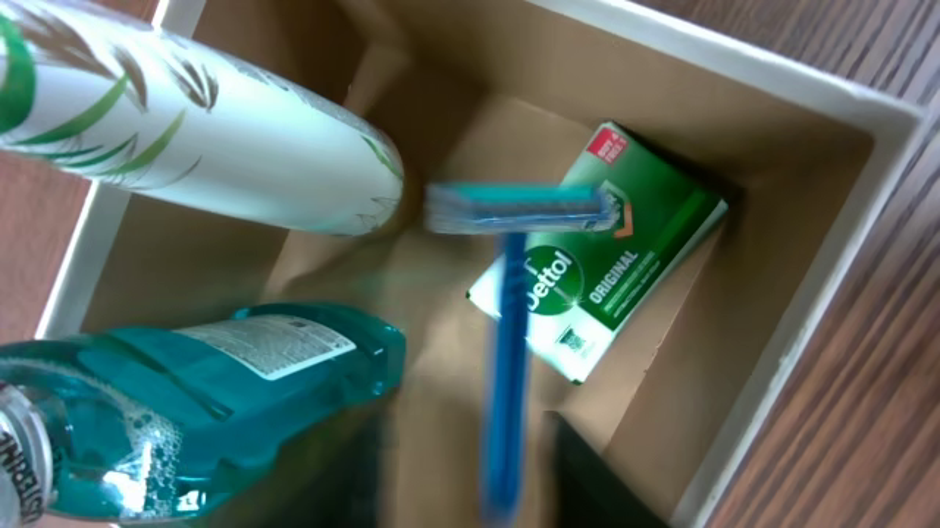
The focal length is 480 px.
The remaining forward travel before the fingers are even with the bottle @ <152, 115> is 0.6 centimetres.
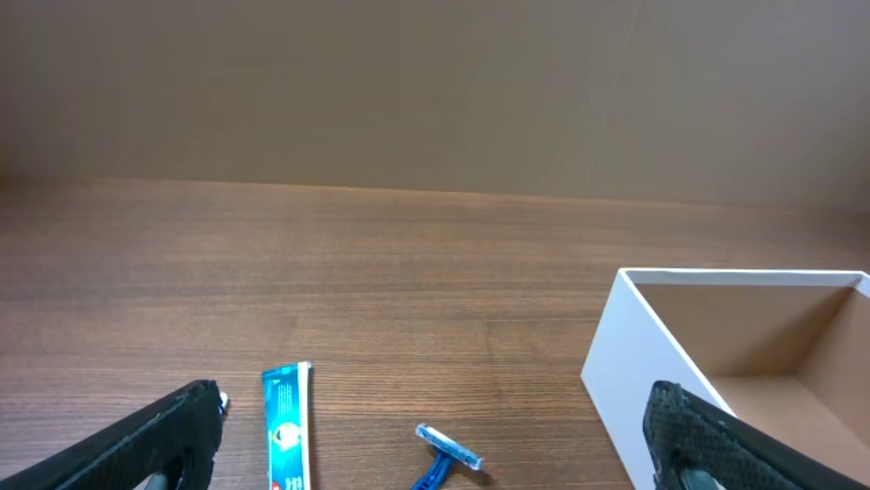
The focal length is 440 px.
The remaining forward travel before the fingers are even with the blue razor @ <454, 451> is 10.9 centimetres.
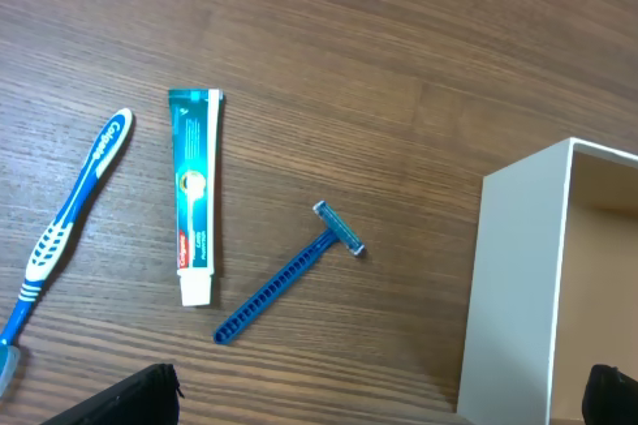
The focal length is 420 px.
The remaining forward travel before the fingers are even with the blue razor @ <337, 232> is 19.0 centimetres.
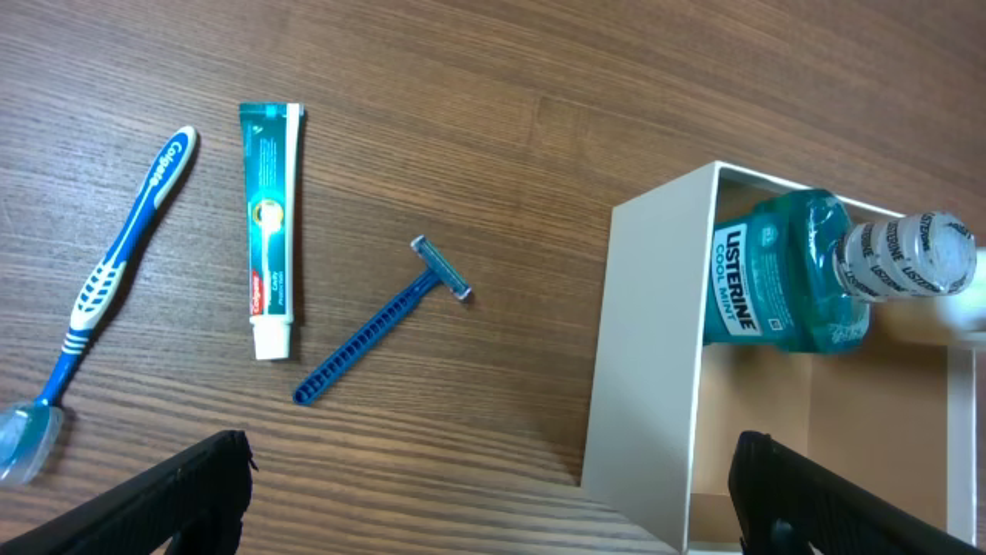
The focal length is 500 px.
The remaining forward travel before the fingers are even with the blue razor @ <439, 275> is 19.1 centimetres.
